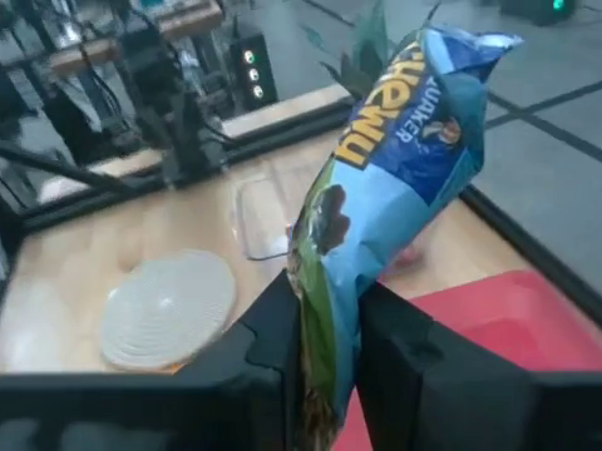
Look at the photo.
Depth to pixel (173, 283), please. 56.1 centimetres
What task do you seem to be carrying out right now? I seem to be picking up or moving a wrapped Quaker Chewy bar held between my gripper fingers.
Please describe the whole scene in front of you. My dark gripper fingers are holding a blue and green Quaker Chewy wrapper above a light wooden table. On the table are a red tray, a round pale lid-like object and a clear plastic container. Behind the table are a dark frame, some equipment with small lights, a plant and a grey tiled floor.
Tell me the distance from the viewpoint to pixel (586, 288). 42.9 centimetres
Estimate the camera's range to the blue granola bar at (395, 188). 8.9 centimetres
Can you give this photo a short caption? A robot gripper holds a Quaker Chewy bar above a wooden table with a red tray on it.
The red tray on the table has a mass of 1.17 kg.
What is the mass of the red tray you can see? The red tray has a mass of 1.17 kg.
